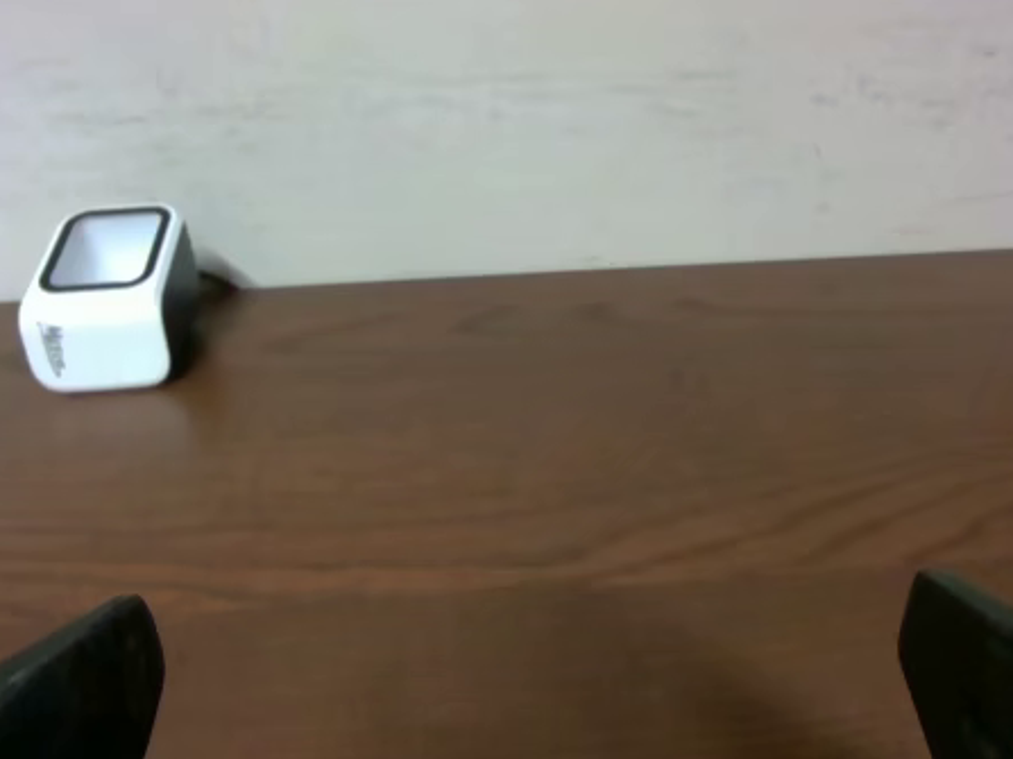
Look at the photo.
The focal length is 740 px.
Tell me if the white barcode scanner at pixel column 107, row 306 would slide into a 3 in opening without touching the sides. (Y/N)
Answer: N
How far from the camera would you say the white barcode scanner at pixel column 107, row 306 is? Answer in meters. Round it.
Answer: Along the camera's viewing axis, the white barcode scanner at pixel column 107, row 306 is 0.44 m out.
